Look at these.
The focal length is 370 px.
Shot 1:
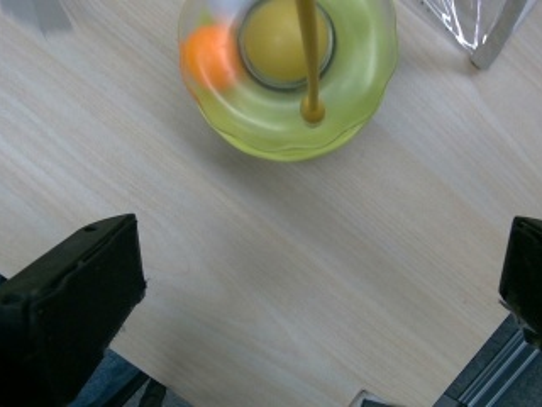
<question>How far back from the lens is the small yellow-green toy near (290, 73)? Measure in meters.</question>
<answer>0.136 meters</answer>
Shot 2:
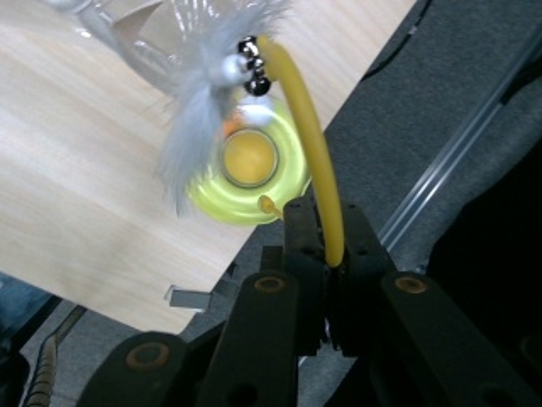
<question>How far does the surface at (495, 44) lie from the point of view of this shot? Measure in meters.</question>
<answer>1.121 meters</answer>
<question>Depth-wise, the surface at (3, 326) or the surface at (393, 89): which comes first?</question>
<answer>the surface at (3, 326)</answer>
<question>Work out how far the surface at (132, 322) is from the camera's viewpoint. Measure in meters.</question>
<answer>0.421 meters</answer>
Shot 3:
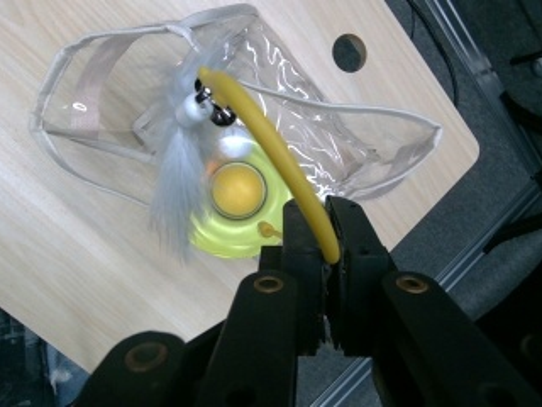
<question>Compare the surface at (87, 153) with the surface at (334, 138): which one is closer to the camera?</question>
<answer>the surface at (87, 153)</answer>
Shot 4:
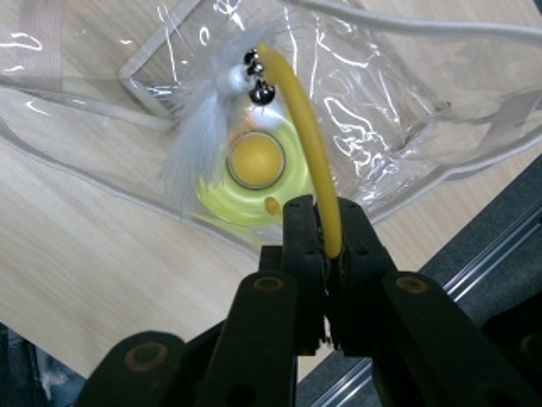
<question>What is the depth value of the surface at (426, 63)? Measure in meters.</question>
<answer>0.355 meters</answer>
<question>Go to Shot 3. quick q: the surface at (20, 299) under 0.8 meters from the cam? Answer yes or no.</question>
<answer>yes</answer>
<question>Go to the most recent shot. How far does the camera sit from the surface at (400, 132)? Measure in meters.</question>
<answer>0.372 meters</answer>
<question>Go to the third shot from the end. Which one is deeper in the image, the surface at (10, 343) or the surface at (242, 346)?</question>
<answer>the surface at (10, 343)</answer>
